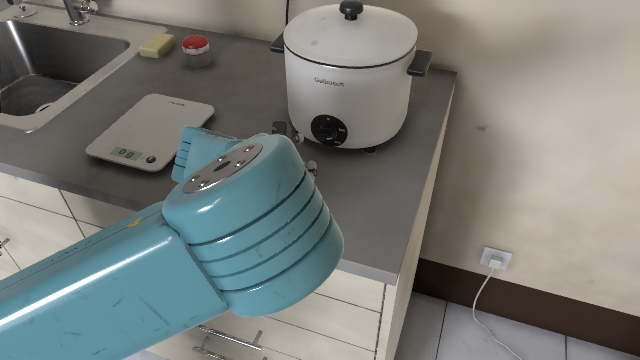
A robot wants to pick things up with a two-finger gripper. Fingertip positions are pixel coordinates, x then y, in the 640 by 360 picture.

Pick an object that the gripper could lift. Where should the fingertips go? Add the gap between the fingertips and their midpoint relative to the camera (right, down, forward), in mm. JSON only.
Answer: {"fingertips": [[178, 53], [215, 50]], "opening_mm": 89, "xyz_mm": [-298, -310, 1151]}

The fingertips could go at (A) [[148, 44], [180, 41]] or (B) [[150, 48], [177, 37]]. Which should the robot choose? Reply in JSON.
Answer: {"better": "A", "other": "finger_hits_object"}

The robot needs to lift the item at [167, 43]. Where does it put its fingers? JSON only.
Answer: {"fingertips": [[136, 53], [165, 56]]}

